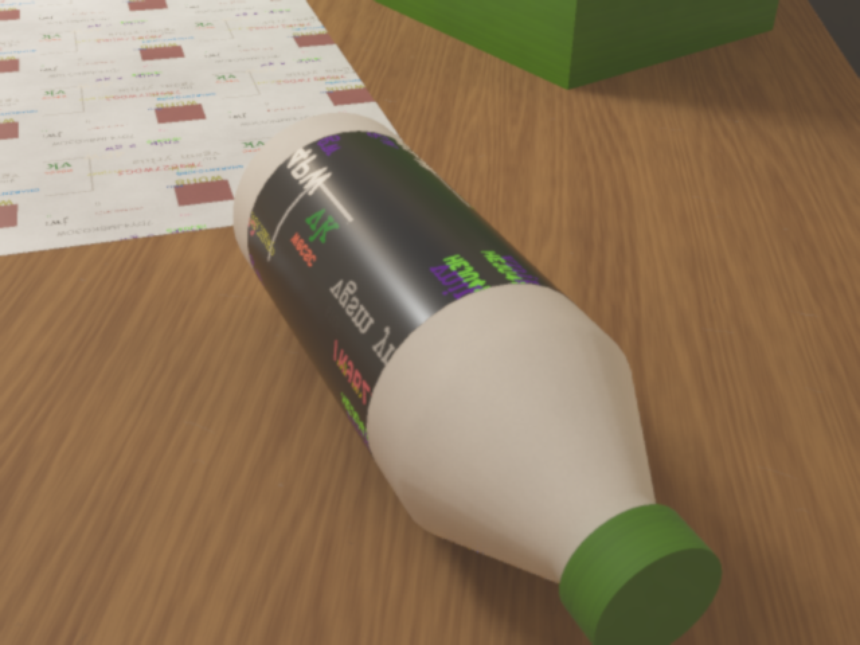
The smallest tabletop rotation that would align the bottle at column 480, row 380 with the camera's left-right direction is 64 deg.
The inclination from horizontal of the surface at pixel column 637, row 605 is 90 deg.
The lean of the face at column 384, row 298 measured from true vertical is 51 deg.
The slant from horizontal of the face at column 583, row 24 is 90 deg.
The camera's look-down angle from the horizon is 34 deg.
